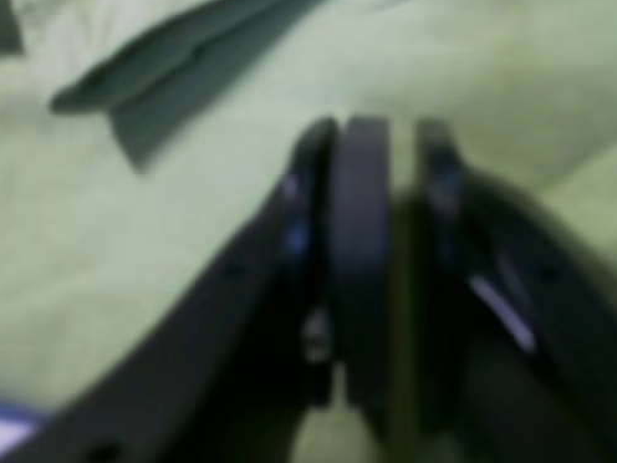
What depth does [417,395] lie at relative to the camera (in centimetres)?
10.0

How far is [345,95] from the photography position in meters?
0.134

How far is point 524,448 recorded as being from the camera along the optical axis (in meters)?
0.070

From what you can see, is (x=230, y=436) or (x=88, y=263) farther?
(x=88, y=263)

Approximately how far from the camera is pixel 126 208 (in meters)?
0.152

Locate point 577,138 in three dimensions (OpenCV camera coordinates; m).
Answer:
(0.045, -0.015, 0.108)

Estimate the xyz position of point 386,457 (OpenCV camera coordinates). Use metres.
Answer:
(0.012, 0.035, 0.105)

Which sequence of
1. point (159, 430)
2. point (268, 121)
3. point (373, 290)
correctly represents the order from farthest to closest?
point (268, 121) > point (373, 290) > point (159, 430)

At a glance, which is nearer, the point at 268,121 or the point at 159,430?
the point at 159,430

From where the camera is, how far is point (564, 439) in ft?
0.212

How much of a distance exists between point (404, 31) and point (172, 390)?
0.285ft

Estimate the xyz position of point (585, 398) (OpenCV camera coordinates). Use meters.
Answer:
(0.026, 0.016, 0.062)

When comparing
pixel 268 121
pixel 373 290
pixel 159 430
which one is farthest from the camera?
pixel 268 121

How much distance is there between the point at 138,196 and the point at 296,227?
6.9 cm

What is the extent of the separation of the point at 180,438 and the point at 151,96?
104 mm

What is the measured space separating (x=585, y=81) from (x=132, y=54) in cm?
9.0

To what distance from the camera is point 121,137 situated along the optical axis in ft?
0.516

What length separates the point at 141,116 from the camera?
0.507 ft

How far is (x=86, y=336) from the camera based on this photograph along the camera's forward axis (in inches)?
5.82

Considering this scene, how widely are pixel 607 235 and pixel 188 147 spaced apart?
0.281 ft

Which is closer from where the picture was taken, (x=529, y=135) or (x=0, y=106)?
(x=529, y=135)

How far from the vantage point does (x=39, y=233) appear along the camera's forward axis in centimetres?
16.7

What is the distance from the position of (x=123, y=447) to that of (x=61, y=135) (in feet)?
0.403
